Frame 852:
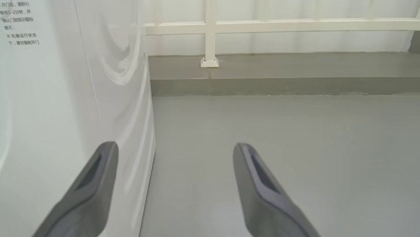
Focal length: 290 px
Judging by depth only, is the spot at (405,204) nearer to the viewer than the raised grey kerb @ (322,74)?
yes
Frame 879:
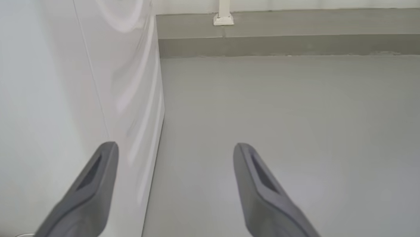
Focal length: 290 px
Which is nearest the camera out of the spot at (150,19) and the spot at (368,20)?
Pretty sure it's the spot at (150,19).
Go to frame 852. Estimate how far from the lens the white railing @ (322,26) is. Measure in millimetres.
Roughly 1187 millimeters from the viewpoint.
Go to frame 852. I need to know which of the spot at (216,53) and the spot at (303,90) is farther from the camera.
That would be the spot at (216,53).
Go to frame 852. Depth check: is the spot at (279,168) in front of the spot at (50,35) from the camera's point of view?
no
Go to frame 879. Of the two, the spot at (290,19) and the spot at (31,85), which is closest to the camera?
Going with the spot at (31,85).
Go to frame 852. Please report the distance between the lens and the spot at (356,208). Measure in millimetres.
It's 701 millimeters away.
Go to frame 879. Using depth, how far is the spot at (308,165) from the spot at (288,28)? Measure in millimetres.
I get 598 millimeters.
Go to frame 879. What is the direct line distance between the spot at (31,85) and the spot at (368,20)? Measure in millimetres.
I'd say 1185 millimeters.
